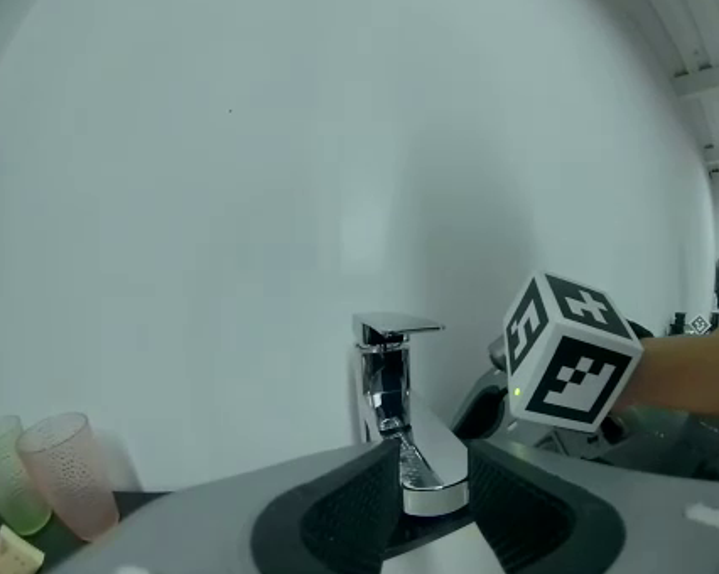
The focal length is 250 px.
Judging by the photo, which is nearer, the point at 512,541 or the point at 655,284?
the point at 512,541

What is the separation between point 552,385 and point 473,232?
0.238 m

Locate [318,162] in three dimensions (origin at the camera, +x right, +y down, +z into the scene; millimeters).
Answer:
(-46, -127, 261)

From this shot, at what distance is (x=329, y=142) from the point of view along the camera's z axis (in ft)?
0.864

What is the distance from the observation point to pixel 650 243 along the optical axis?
0.454 metres

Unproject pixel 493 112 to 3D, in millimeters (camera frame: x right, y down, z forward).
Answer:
(183, -272, 314)

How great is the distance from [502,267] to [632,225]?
20.61 inches

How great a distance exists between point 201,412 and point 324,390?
12.6cm

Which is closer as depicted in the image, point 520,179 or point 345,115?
point 345,115

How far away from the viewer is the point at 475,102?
0.308m

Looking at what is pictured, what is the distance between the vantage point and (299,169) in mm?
256

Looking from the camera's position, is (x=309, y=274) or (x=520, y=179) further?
(x=520, y=179)

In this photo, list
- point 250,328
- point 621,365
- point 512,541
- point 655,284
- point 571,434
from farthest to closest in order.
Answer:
point 655,284
point 250,328
point 571,434
point 621,365
point 512,541

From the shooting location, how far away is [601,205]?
1.236 feet

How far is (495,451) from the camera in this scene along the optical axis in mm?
68

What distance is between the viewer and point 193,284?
0.758ft

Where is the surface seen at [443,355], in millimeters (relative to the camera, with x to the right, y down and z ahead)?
(97, 81, 281)

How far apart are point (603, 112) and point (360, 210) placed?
0.710 meters

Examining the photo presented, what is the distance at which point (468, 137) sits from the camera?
30.2cm

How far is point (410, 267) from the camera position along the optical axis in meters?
0.279

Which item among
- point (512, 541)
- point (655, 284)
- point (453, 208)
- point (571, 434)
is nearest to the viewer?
point (512, 541)

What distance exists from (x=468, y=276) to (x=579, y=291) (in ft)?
0.563

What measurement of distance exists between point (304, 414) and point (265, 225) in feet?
0.620
